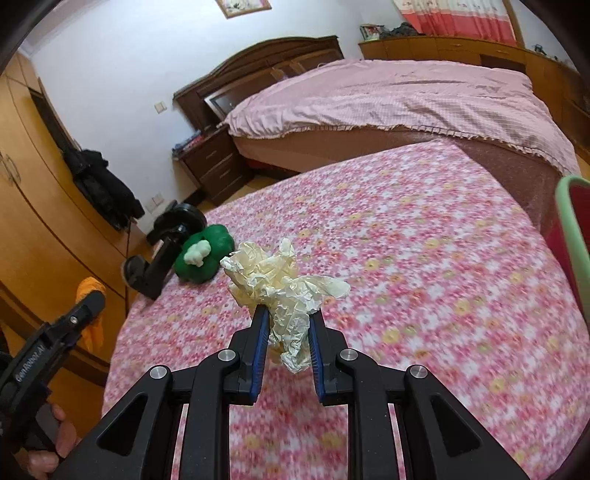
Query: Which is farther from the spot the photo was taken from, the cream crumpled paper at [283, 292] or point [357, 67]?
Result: point [357, 67]
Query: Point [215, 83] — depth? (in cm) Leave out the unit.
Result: 148.9
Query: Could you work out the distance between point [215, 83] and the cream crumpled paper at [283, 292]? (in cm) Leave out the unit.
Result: 212.2
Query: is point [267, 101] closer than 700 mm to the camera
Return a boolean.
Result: False
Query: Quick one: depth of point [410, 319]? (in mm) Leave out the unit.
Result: 147
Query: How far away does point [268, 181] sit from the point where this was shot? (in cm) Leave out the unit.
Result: 160.5
